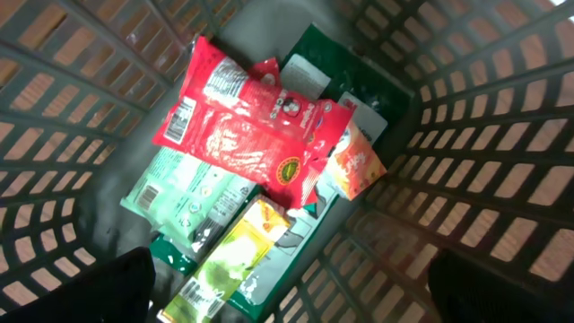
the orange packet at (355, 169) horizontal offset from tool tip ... Right: 0.066 m
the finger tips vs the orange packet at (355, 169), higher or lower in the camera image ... Lower
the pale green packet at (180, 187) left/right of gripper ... Left
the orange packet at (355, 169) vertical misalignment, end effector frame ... Down: 0.063 m
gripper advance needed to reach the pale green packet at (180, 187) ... 0.179 m
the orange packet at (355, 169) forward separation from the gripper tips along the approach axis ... 0.189 m
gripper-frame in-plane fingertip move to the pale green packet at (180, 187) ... Left: 0.108 m; down: 0.078 m
